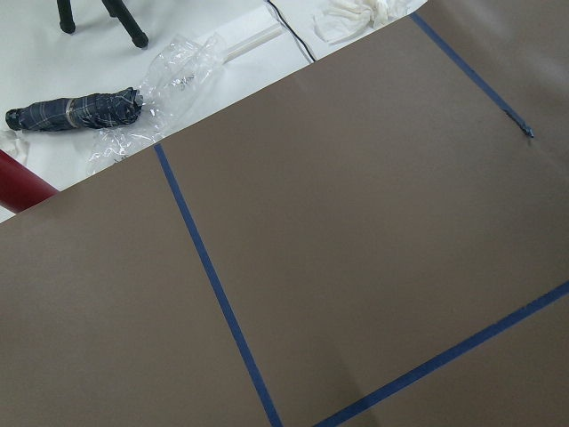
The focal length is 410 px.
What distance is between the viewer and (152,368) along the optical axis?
0.441 metres

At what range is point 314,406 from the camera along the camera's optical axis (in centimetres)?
40.2

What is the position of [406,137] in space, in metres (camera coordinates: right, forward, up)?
(0.149, 0.505, 0.096)

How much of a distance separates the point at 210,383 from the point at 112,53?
65.4 cm

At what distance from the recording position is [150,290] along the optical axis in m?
0.477

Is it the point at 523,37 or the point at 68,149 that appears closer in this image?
the point at 523,37

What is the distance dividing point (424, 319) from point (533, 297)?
0.109m

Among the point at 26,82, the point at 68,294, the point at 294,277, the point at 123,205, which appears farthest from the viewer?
the point at 26,82

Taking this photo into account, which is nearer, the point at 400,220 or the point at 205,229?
the point at 400,220

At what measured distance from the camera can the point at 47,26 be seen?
85.2cm

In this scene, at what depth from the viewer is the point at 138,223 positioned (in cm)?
51.5

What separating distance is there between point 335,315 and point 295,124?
25.0 centimetres

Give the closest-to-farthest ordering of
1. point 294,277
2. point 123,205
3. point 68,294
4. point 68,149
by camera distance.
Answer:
point 294,277, point 68,294, point 123,205, point 68,149

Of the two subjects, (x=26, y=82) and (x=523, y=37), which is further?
(x=26, y=82)

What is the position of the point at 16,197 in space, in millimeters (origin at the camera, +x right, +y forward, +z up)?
(-374, 574, 26)

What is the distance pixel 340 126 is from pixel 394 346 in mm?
271

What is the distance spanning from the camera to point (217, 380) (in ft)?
1.397

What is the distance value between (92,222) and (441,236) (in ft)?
1.382

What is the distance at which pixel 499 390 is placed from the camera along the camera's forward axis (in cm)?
38.3

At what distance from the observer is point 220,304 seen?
1.502ft

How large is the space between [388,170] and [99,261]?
366mm

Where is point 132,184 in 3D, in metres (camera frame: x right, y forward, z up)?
(-0.199, 0.539, 0.041)

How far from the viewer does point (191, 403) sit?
421mm
